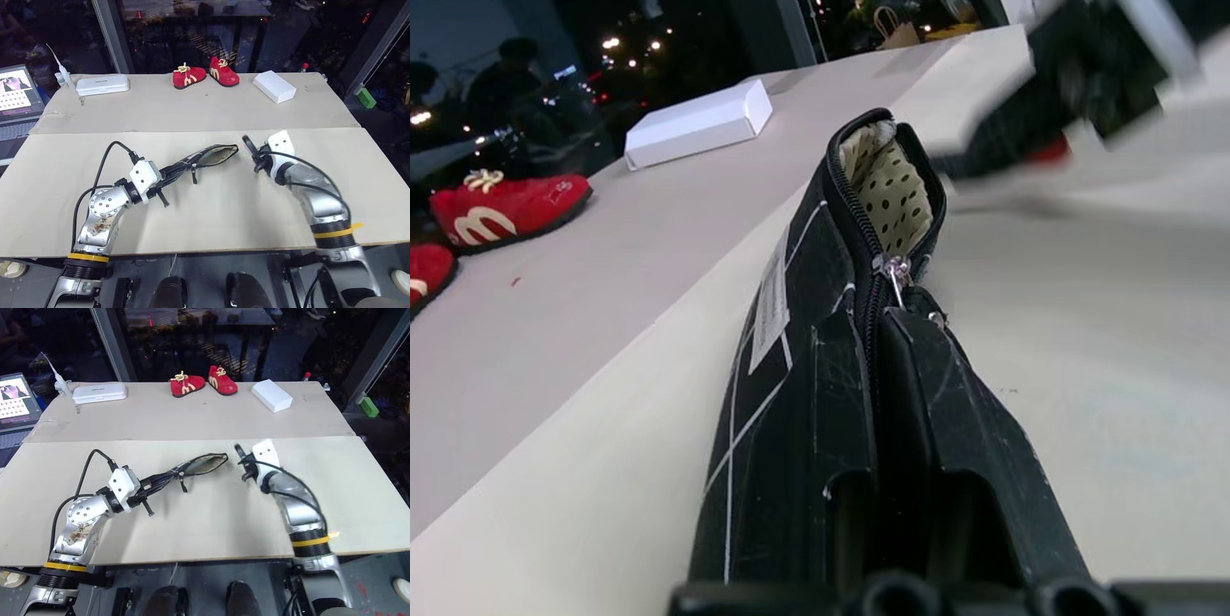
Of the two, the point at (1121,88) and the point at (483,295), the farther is the point at (483,295).
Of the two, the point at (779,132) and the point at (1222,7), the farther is the point at (779,132).
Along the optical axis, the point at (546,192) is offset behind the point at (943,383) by 50 cm.
